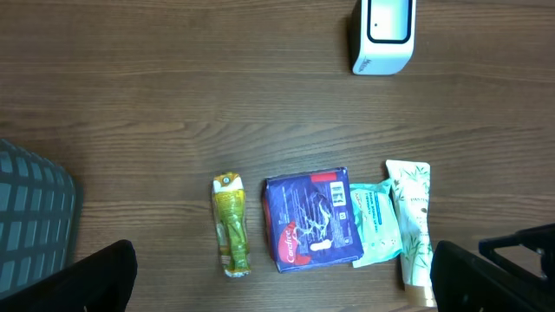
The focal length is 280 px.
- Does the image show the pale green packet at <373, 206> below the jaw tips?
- no
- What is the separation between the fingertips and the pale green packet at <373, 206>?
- about 35.7 cm
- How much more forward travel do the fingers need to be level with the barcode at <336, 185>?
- about 26.8 cm
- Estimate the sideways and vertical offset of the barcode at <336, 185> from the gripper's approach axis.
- 8.0 cm right / 13.9 cm down
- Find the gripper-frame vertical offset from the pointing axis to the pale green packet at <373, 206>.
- 18.0 cm down
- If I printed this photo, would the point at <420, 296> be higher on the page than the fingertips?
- no
